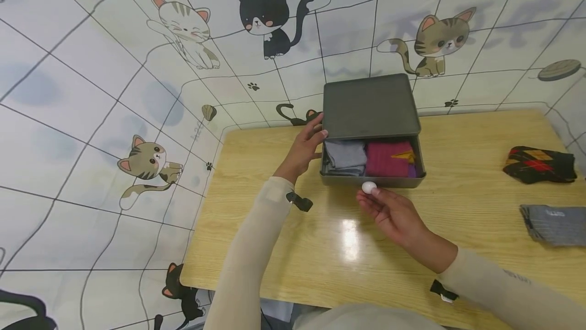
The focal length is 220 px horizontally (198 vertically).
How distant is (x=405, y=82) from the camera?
50.6 cm

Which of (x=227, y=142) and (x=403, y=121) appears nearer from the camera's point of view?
(x=403, y=121)

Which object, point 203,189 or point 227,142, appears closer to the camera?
point 203,189

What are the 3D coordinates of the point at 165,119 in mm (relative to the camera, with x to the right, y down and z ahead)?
(-325, -135, 569)

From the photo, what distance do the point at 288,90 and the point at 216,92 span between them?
0.23 meters

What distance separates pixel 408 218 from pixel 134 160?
1.921 feet

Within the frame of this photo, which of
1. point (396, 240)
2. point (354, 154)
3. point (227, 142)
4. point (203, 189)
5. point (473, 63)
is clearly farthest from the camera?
point (227, 142)

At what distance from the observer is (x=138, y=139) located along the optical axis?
497 mm

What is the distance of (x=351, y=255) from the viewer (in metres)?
0.54

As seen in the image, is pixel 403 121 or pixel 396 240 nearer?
pixel 396 240

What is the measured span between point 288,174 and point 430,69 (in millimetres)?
483

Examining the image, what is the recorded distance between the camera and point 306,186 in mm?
651

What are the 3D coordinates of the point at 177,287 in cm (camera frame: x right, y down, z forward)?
(-29.7, 35.8, 57.8)

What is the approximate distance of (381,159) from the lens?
0.45m

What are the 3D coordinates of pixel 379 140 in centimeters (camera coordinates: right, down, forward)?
(19.4, -6.0, 46.8)

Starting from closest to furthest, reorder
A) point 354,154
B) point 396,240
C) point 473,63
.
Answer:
point 396,240 → point 354,154 → point 473,63

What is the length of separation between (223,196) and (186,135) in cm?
24.1

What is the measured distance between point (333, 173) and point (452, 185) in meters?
0.34

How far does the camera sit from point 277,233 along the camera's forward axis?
43.0 centimetres

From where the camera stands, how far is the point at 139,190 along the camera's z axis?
0.50 meters

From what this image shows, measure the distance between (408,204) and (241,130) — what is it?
2.087 feet

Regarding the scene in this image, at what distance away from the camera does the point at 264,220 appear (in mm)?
410

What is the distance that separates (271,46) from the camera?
517 mm
